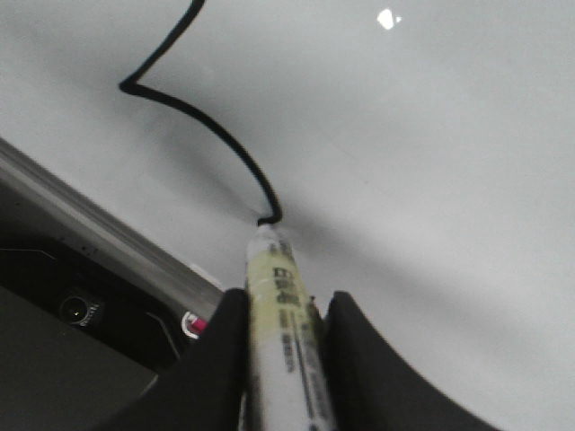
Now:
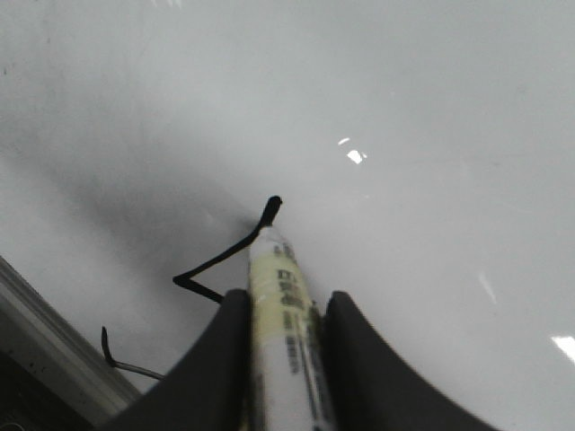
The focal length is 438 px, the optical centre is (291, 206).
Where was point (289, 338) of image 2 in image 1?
moved
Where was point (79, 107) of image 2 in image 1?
out of view
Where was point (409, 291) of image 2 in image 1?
[397, 51]
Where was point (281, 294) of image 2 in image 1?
moved
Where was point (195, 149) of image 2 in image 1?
out of view
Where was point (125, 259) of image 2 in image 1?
[59, 75]
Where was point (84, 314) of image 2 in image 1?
[37, 149]
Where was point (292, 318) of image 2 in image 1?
moved
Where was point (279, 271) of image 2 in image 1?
moved
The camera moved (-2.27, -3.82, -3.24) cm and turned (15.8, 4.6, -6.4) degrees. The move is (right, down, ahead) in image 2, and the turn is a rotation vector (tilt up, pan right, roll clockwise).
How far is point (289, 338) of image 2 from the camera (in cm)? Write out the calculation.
In image 1: it moved, so can't triangulate
Depth by eye: about 8.8 cm
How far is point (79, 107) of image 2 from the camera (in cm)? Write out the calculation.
In image 1: out of view, so can't triangulate
Depth by eye: about 18.8 cm
